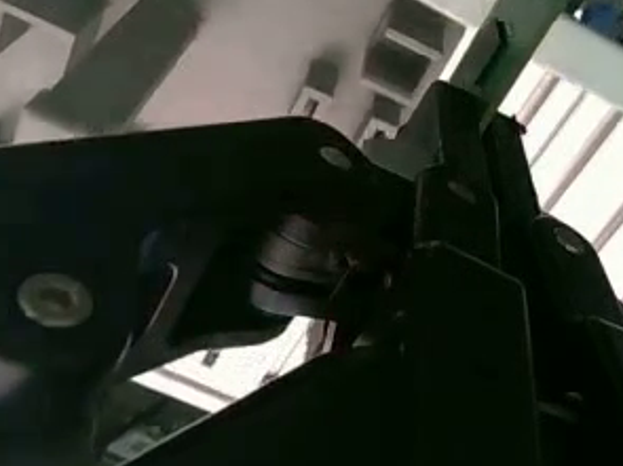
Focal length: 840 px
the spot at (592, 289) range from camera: 11.7 cm
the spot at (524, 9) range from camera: 16.1 cm
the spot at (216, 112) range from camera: 44.0 cm
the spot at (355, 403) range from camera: 8.2 cm
